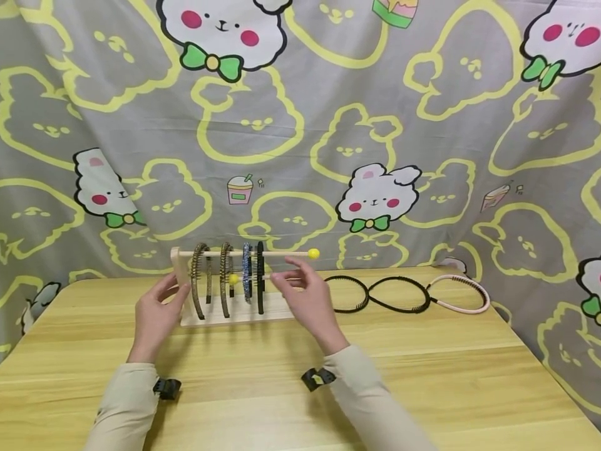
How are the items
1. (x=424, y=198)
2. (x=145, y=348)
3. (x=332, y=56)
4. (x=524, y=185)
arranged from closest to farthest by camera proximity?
1. (x=145, y=348)
2. (x=332, y=56)
3. (x=524, y=185)
4. (x=424, y=198)

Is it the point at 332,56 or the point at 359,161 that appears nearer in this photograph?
the point at 332,56

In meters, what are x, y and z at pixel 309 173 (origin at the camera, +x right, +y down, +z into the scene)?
(0.019, -0.125, 0.634)

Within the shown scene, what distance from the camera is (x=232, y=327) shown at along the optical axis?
608mm

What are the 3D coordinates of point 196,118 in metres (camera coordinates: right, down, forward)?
(-0.191, -0.220, 0.541)

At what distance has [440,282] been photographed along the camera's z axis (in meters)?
0.731

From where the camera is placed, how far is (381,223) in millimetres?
718

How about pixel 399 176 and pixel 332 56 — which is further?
pixel 399 176

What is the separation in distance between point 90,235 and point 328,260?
1.815 feet

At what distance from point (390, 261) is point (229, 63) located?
0.610 metres

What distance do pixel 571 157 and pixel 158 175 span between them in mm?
753

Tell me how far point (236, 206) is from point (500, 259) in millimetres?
613

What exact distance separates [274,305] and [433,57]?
62.9 cm

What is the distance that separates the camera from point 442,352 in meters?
0.567

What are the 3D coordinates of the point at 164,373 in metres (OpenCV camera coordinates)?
(-0.241, 0.290, 0.518)

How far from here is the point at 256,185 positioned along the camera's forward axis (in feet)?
2.085

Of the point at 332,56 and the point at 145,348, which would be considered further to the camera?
the point at 332,56

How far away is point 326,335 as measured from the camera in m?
0.407

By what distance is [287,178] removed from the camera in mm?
634

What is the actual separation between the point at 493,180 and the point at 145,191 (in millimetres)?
691

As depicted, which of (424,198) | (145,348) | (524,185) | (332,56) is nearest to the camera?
(145,348)

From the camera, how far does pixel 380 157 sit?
63.9 cm

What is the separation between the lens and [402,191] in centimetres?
68.0
